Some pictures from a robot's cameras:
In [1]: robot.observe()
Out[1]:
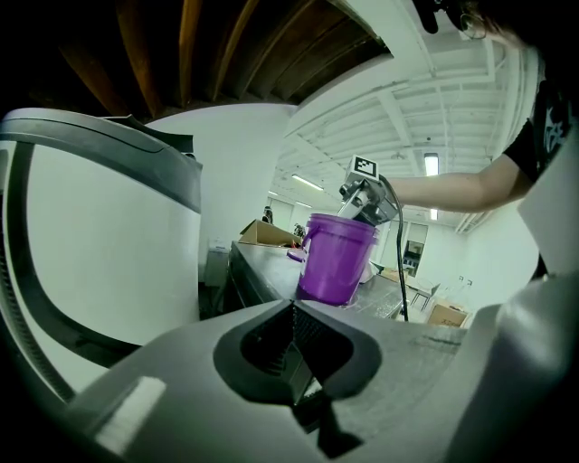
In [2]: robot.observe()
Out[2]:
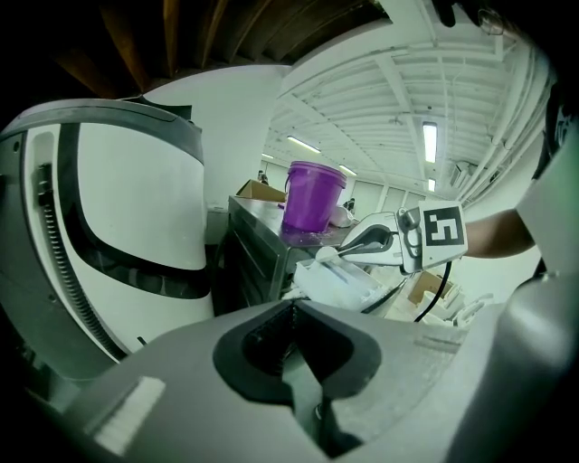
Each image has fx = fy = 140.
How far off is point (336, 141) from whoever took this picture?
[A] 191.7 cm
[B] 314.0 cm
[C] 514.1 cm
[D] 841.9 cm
B

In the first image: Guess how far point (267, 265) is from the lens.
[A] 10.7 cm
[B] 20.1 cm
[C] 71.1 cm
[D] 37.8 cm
D

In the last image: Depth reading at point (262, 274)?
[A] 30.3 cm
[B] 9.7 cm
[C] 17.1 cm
A

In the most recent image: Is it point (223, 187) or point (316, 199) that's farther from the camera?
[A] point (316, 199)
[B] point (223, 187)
B

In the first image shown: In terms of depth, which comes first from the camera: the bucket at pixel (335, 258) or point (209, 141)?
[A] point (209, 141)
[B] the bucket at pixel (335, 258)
B

